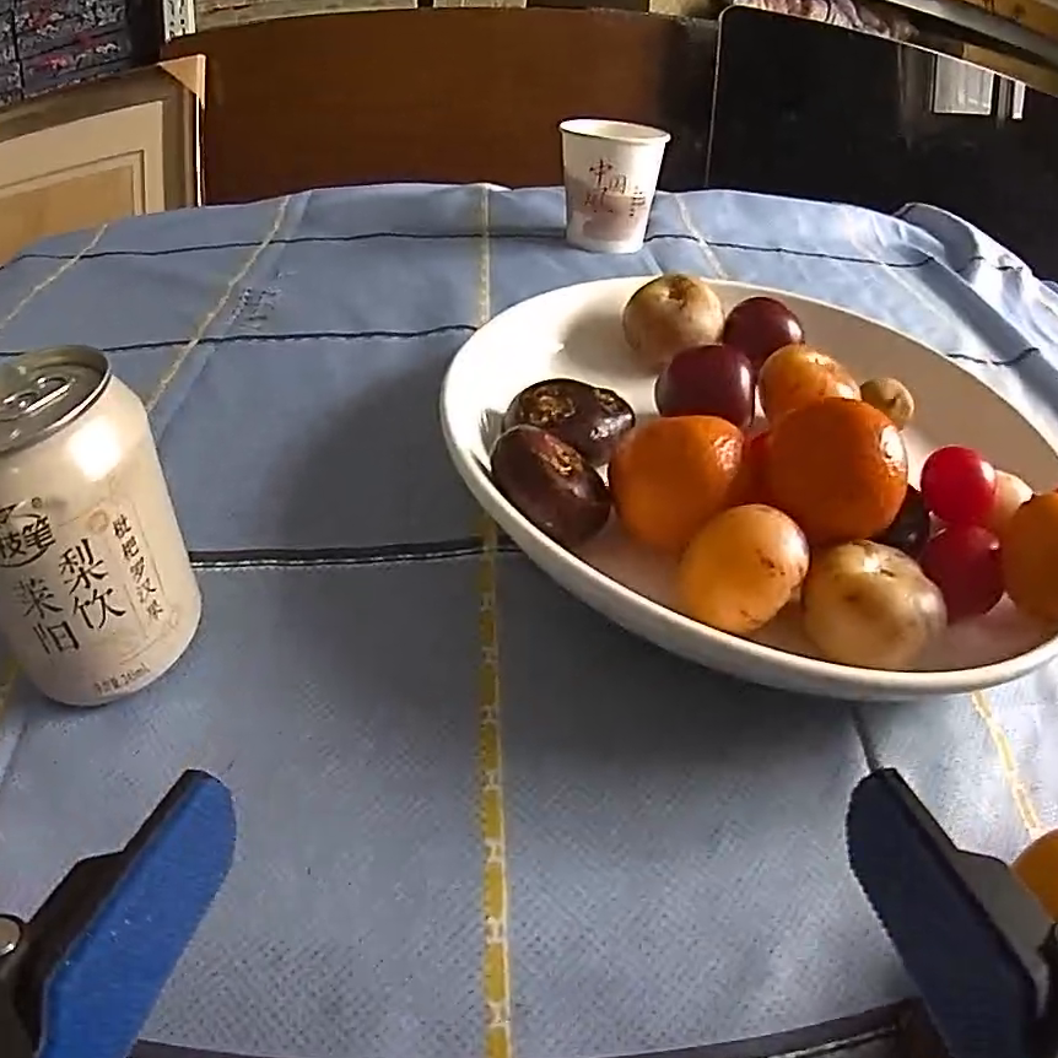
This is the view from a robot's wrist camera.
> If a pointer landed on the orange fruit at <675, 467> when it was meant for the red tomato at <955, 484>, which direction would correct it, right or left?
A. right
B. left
A
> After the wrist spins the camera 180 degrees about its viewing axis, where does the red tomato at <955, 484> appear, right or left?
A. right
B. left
B
